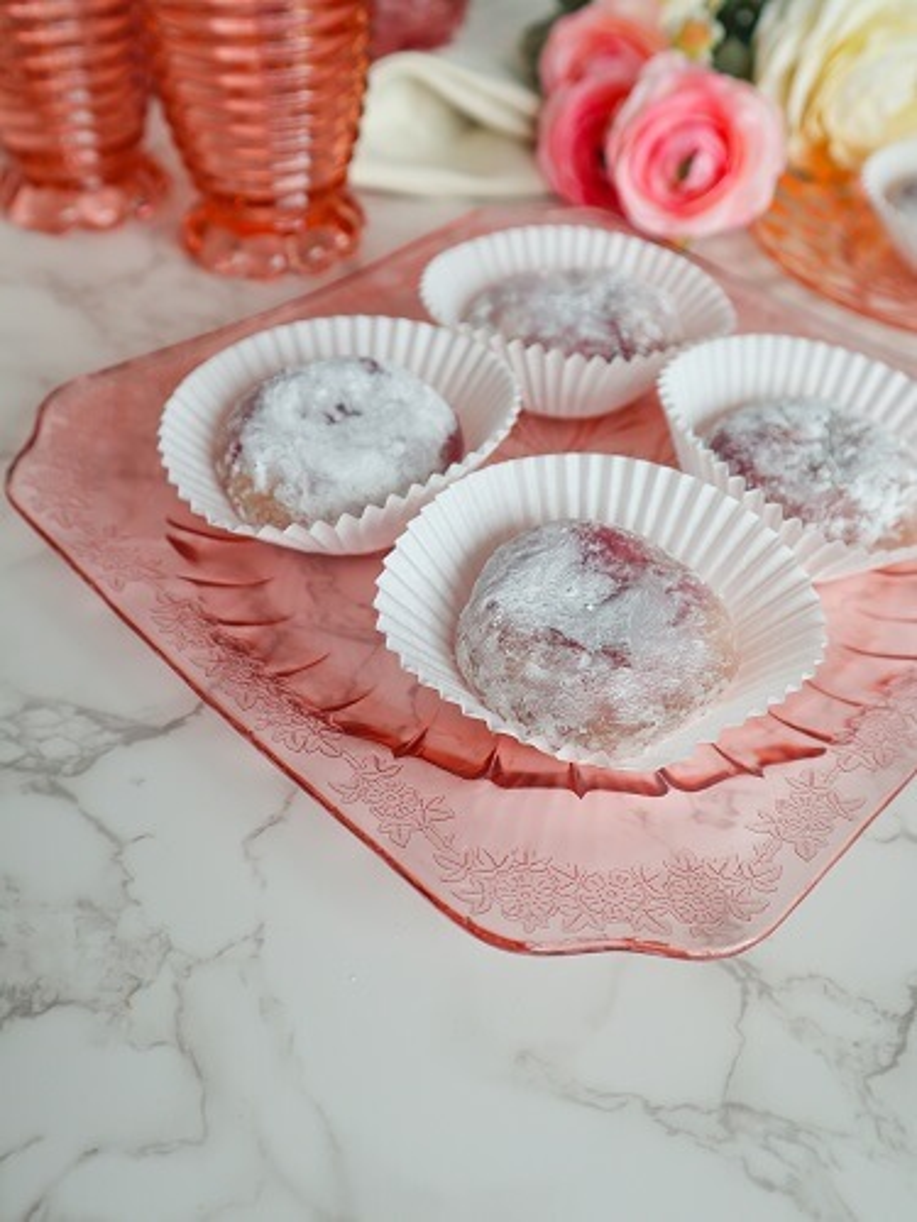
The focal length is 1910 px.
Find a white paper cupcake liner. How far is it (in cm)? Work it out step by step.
Pixel: (624, 504)
Endpoints: (394, 553), (820, 612)
Apparent span = sqrt((820 - 394)^2 + (612 - 553)^2) = 430 px
Physical span: about 7.7 cm
Depth = focal length * physical span / apparent span = 1910 * 7.7 / 430 = 34.2 cm
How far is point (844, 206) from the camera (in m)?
0.48
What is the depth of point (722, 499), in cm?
34.4
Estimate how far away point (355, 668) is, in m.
0.34
